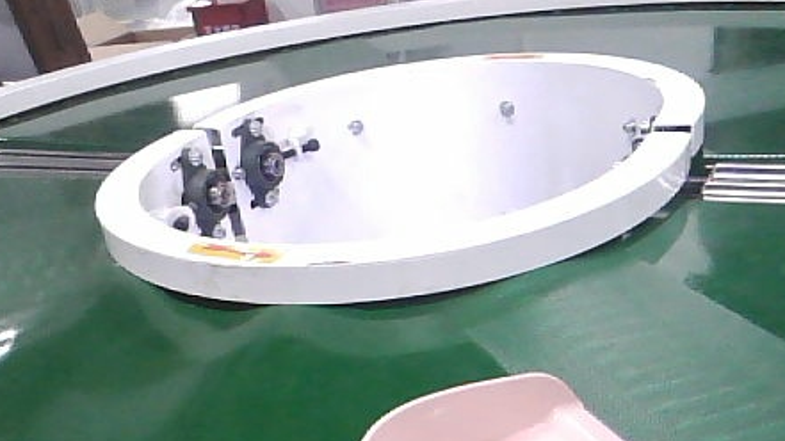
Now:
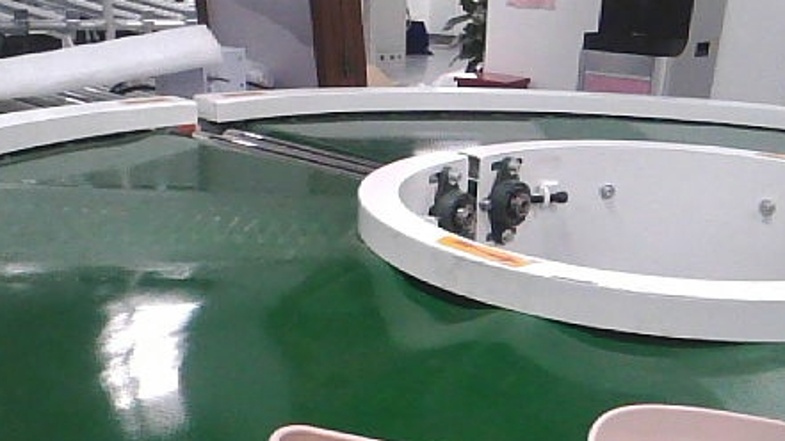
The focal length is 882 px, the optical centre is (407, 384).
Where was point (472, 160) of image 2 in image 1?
[211, 134]
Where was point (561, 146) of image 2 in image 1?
[298, 93]
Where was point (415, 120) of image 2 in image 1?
[147, 86]
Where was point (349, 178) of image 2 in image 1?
[88, 180]
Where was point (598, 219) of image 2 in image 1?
[355, 158]
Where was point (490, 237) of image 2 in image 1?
[254, 204]
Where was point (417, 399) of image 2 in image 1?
[203, 434]
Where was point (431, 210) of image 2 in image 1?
[183, 197]
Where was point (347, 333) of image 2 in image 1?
[119, 376]
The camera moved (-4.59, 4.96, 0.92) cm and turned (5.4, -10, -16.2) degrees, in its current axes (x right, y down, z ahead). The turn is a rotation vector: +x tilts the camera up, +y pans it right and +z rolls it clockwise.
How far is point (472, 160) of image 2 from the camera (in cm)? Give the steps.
In image 1: (211, 134)
Lens distortion: small
With the camera's turn undone = (211, 134) rotated by (-5.4, 10, 16.2) degrees = (431, 203)
Parallax in y = 203 - 160 = 43 px
Pixels from centre = 203 - 384 = -181 px
Depth = (focal length × move down - pixels from centre × move ahead) / parallax = (882 × 4.96 - (-181) × 0.92) / 43 = (4374.72 - (-166.52)) / 43 = 4541.24 / 43 = 105.6 cm
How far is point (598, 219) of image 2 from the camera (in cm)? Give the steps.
In image 1: (355, 158)
Lens distortion: small
With the camera's turn undone = (355, 158) rotated by (-5.4, 10, 16.2) degrees = (560, 258)
Parallax in y = 258 - 219 = 39 px
Pixels from centre = 258 - 384 = -126 px
Depth = (focal length × move down - pixels from centre × move ahead) / parallax = (882 × 4.96 - (-126) × 0.92) / 39 = (4374.72 - (-115.92)) / 39 = 4490.64 / 39 = 115.1 cm
